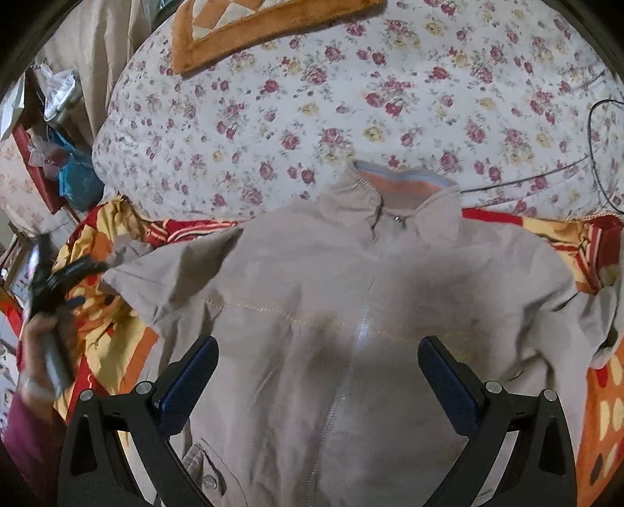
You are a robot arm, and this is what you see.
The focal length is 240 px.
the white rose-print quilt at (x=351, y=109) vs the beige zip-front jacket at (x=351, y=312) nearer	The beige zip-front jacket.
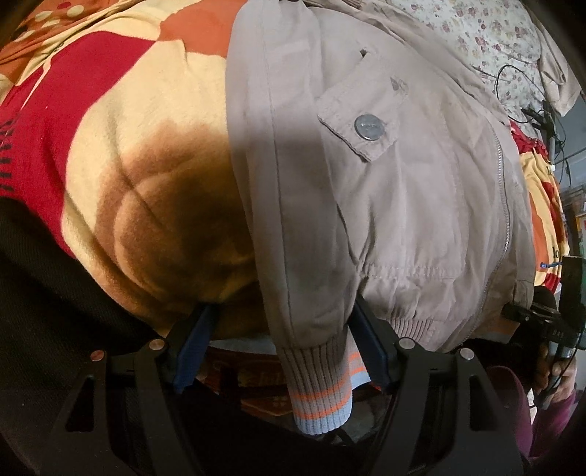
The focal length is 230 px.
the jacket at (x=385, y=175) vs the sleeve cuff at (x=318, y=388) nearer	The sleeve cuff.
